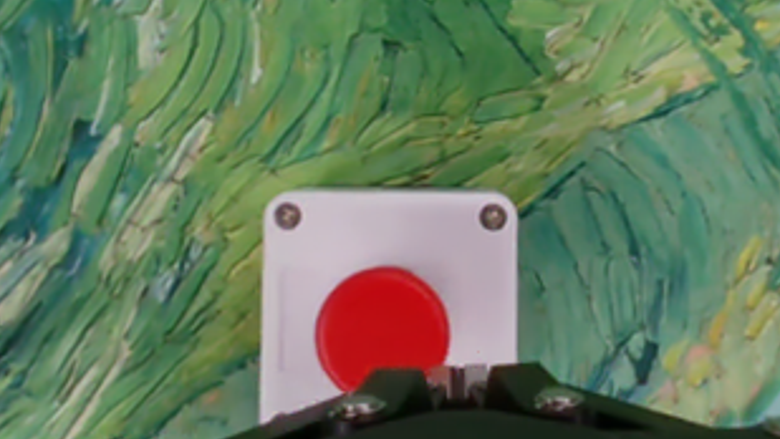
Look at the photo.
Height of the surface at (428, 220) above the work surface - 2.7 inches
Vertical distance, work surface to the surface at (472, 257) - 2.7 inches
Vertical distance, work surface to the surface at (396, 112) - 0.0 inches
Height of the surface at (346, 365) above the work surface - 3.8 inches
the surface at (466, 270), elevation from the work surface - 2.7 inches
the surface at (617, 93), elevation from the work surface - 0.0 inches
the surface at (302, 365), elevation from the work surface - 2.7 inches
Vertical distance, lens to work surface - 15.4 inches
